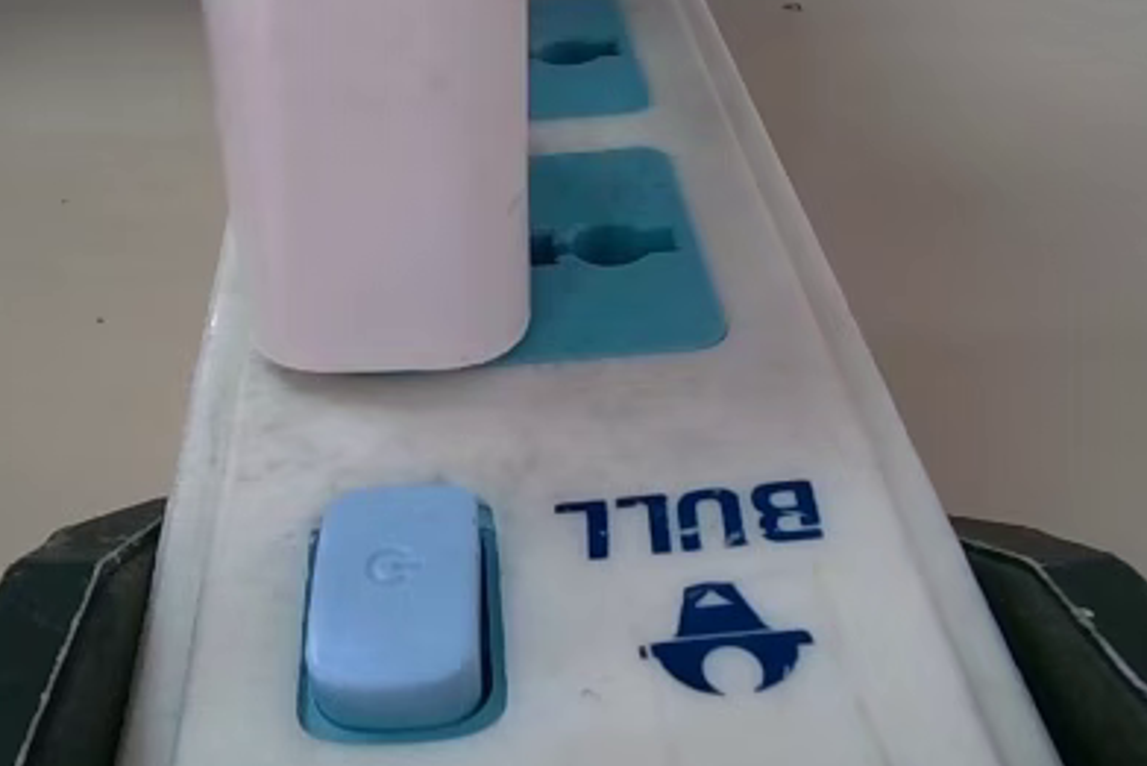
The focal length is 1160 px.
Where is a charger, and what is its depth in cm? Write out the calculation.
Pixel: (365, 51)
Opposite edges: (208, 51), (525, 50)
Span in the image = sqrt((525 - 208)**2 + (51 - 50)**2) = 317 px
Real span ~ 2.1 cm
Depth = focal length * real span / span in the image = 1160 * 2.1 / 317 = 7.7 cm
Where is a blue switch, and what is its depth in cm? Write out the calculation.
Pixel: (394, 608)
Opposite edges: (400, 485), (400, 738)
Span in the image = 738 - 485 = 253 px
Real span ~ 1.7 cm
Depth = focal length * real span / span in the image = 1160 * 1.7 / 253 = 7.8 cm
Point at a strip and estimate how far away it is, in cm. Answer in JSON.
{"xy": [696, 608], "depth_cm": 7.4}
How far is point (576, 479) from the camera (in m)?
0.082
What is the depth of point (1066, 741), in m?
0.070
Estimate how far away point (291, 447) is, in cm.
8.5
